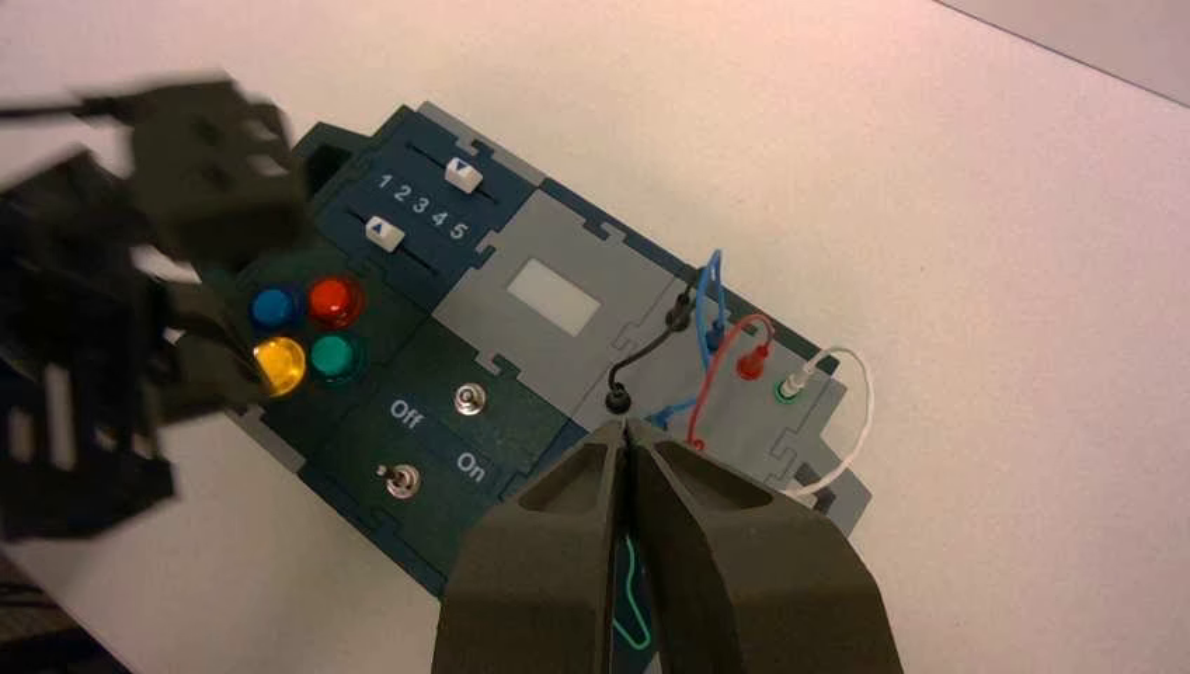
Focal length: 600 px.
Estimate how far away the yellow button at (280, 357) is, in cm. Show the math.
Actual size ≈ 3.2 cm
Edge pixels: (272, 337), (293, 390)
Size in pixels = √((293 − 272)² + (390 − 337)²) = 57 px
Depth = focal length × actual size ÷ size in pixels = 600 × 3.2 ÷ 57 = 33.7 cm
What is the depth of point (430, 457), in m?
0.311
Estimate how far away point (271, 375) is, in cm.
31.7
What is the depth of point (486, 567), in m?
0.073
